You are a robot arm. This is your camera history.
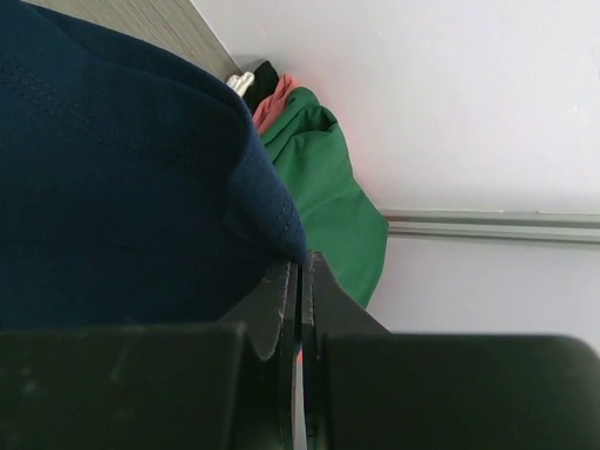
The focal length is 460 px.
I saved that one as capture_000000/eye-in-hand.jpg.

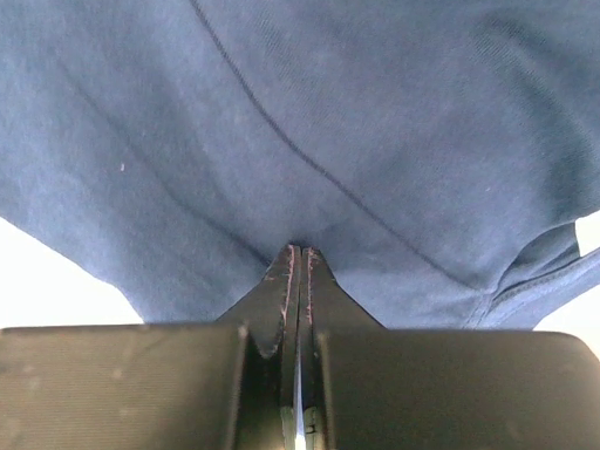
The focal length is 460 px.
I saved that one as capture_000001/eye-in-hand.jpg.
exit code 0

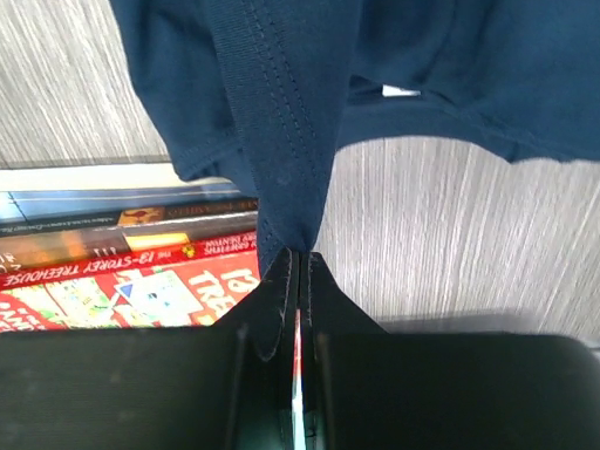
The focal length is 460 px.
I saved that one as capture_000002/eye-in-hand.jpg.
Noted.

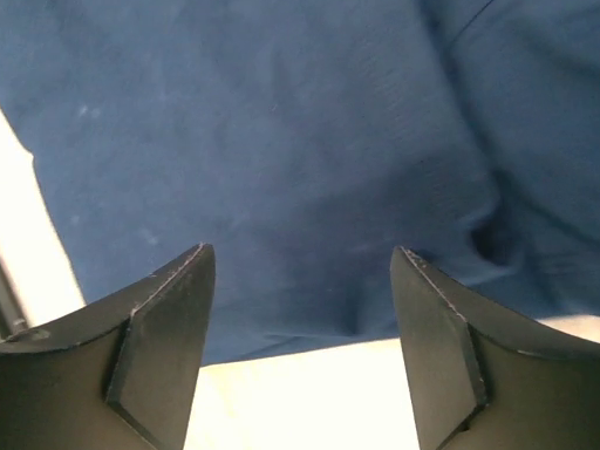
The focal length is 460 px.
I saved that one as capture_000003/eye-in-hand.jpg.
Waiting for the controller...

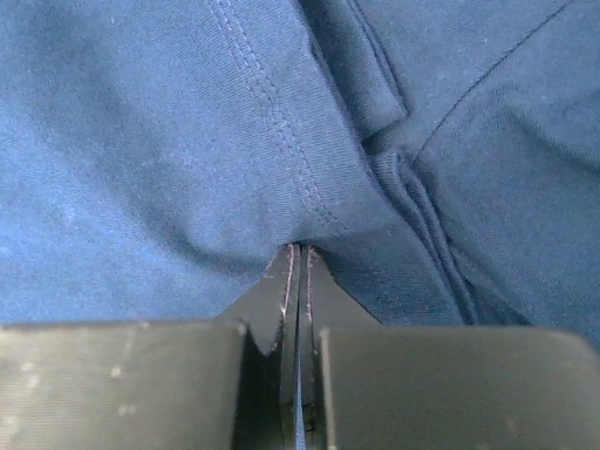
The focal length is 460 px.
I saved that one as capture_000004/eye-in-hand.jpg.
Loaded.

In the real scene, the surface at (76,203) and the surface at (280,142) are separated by 8 centimeters, point to point.
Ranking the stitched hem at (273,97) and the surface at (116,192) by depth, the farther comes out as the surface at (116,192).
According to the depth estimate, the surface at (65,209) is 16 centimeters from the camera.
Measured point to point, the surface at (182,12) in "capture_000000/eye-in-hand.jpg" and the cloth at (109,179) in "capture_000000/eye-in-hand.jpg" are 33 centimeters apart.
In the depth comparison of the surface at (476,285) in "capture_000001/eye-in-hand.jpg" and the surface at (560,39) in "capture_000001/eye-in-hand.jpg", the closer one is the surface at (560,39) in "capture_000001/eye-in-hand.jpg".
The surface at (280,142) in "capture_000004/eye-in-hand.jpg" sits 13 centimeters from the camera.
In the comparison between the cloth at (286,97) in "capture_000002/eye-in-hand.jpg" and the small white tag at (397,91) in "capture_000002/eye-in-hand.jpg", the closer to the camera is the cloth.
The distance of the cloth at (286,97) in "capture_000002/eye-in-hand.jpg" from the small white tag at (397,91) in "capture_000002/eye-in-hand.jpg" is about 11 centimeters.
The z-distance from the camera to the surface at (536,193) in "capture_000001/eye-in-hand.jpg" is 13 centimeters.
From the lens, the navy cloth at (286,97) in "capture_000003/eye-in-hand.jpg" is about 17 centimeters away.
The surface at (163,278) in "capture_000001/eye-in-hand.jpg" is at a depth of 15 centimeters.
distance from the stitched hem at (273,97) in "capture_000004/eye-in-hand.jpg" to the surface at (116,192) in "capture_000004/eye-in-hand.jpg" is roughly 6 centimeters
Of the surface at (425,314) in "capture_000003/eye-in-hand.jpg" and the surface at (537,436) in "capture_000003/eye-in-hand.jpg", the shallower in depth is the surface at (537,436) in "capture_000003/eye-in-hand.jpg".
